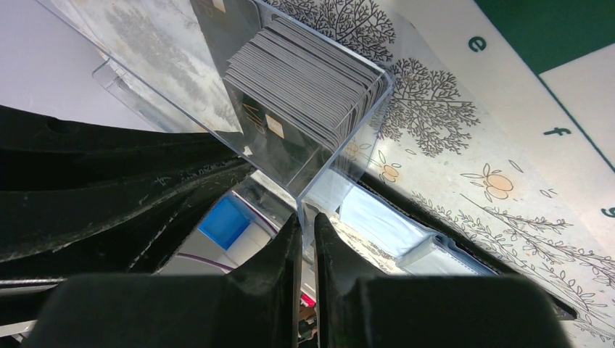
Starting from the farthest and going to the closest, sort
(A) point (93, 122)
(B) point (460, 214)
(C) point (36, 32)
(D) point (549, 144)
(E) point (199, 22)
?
(A) point (93, 122) → (C) point (36, 32) → (E) point (199, 22) → (B) point (460, 214) → (D) point (549, 144)

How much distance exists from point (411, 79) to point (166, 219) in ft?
0.39

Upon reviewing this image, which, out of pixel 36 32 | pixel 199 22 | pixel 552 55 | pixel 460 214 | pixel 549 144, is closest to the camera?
pixel 552 55

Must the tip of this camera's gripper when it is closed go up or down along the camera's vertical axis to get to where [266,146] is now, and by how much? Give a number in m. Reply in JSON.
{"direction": "up", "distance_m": 0.033}

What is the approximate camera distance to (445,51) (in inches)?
3.80

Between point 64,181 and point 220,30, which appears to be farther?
point 220,30

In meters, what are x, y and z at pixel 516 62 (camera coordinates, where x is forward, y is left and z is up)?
(0.085, -0.057, 0.032)

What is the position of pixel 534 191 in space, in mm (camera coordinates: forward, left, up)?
(120, -86, -5)

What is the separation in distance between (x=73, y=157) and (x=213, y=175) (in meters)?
0.05

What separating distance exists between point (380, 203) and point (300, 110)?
4.47 inches

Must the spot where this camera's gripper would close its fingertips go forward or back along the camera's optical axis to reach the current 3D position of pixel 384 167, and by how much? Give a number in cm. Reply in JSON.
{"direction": "forward", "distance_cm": 3.3}

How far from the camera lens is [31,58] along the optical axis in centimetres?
52.5

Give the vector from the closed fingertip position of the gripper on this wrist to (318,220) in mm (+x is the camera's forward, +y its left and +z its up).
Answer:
(-18, -4, 1)

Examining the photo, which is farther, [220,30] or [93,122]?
[93,122]

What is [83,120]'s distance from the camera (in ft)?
2.12

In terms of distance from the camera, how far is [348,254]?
0.09 m

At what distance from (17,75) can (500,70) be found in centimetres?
71.0

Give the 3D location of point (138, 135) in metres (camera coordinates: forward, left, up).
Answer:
(0.133, 0.073, 0.018)

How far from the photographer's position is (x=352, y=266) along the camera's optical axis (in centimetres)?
8.3

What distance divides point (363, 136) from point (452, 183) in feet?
0.18

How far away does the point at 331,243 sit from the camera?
0.10 m

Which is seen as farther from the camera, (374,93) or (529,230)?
(529,230)

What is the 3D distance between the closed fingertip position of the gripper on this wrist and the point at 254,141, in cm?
4.4

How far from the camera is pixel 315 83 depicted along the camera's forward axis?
0.12m

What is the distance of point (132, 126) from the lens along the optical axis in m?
0.74

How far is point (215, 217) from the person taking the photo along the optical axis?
2.890 ft

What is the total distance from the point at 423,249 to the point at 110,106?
0.72m
